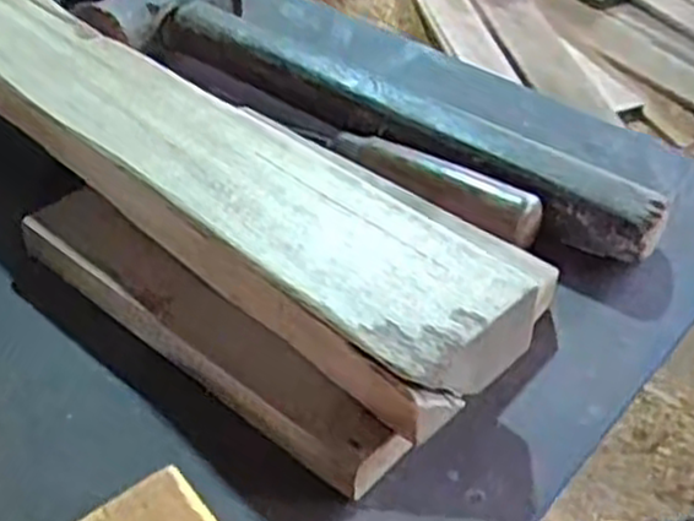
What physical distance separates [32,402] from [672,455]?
112.8cm

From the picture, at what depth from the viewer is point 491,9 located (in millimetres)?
2170

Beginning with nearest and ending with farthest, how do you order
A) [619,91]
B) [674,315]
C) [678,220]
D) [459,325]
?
[459,325]
[674,315]
[678,220]
[619,91]

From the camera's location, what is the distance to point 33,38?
47.9 cm

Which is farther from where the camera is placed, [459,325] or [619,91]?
[619,91]

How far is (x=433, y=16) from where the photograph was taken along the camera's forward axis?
6.911 ft

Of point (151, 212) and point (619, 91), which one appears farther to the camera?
point (619, 91)

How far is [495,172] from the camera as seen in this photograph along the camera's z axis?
44.5 cm

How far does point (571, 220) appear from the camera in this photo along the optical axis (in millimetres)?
435

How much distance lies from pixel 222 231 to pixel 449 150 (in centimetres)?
14.7

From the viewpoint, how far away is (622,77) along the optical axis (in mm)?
2012

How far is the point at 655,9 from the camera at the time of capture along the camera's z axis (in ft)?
7.28

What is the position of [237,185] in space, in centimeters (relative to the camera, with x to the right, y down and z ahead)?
(-4.8, -3.3, 38.6)

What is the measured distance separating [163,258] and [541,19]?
75.19 inches

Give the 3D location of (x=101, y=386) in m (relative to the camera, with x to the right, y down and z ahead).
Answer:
(-0.105, 0.054, 0.376)

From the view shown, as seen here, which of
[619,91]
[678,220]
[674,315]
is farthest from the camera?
[619,91]

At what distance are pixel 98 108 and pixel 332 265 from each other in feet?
0.52

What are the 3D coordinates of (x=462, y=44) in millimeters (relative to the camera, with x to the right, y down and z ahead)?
(264, -493, 2052)

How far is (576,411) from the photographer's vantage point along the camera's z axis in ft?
1.24

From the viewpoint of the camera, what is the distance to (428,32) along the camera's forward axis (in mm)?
2071

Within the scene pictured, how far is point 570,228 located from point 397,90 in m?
0.13

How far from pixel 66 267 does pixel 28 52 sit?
0.434ft

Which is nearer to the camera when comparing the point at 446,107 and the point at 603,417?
the point at 603,417
